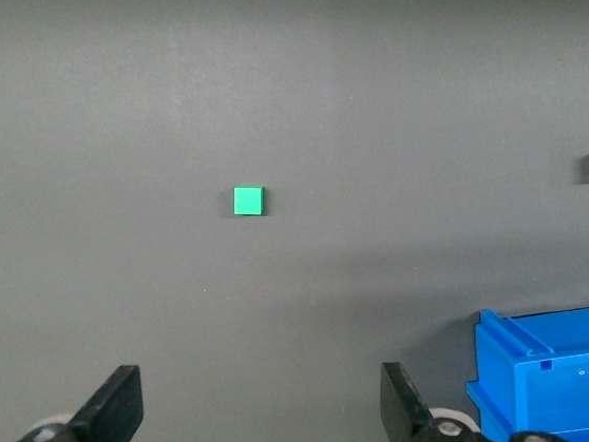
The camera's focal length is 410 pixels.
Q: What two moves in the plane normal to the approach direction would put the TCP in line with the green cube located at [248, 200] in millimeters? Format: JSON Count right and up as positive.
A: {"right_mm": -44, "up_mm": 76}
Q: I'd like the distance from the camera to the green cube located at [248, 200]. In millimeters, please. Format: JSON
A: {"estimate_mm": 549}
